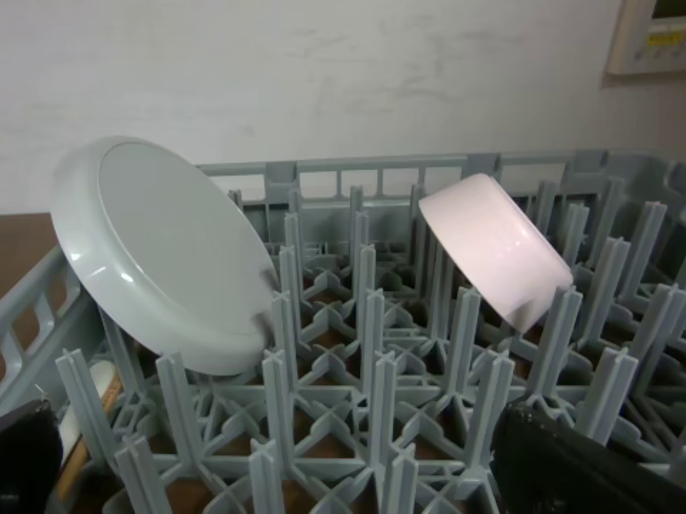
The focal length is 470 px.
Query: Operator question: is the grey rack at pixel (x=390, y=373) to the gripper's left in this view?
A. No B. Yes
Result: A
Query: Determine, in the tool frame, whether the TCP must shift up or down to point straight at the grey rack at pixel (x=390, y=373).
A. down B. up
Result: A
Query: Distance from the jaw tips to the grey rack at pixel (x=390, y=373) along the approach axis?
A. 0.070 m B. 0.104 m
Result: B
